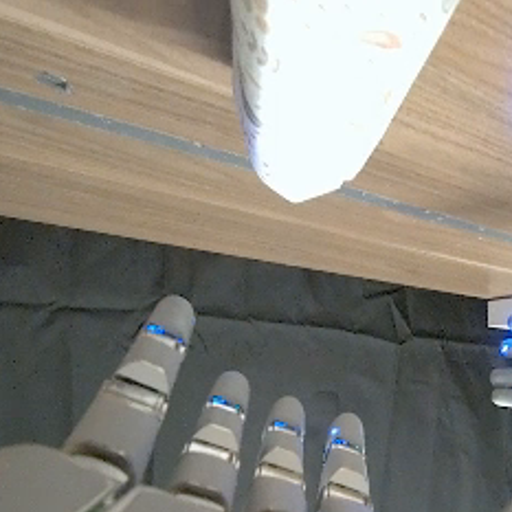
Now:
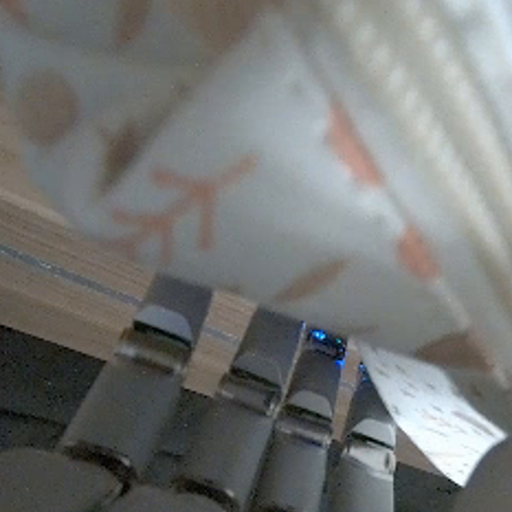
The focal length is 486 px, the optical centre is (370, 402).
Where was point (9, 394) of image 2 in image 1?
out of view
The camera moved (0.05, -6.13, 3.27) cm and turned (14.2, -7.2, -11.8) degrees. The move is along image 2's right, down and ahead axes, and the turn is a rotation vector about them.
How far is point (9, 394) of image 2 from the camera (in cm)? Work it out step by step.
Match in image 1: out of view, so can't triangulate
Depth by eye ≈ 54.2 cm
